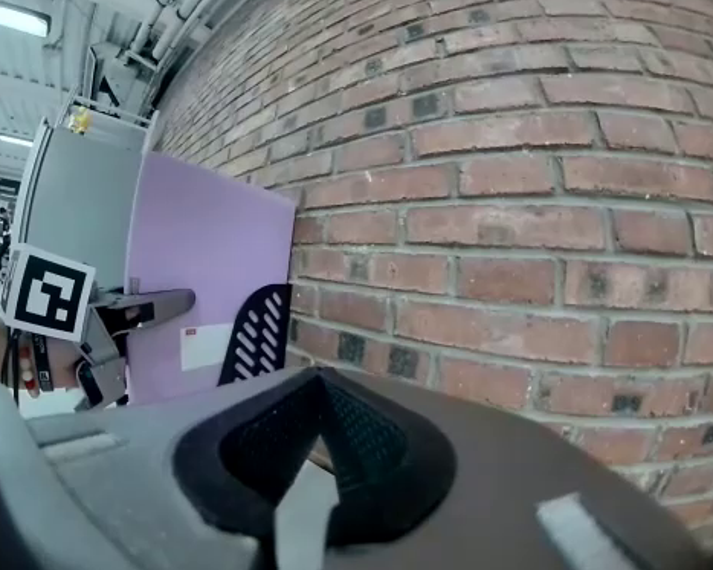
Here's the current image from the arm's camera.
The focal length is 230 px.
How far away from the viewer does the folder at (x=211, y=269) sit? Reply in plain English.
Looking through the camera, the folder at (x=211, y=269) is about 25.8 cm away.
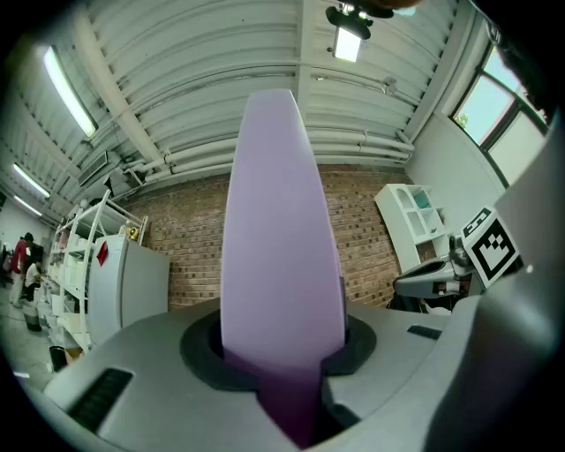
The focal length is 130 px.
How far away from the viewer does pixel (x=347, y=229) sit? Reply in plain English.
Looking through the camera, pixel (x=347, y=229) is about 131.0 cm away.
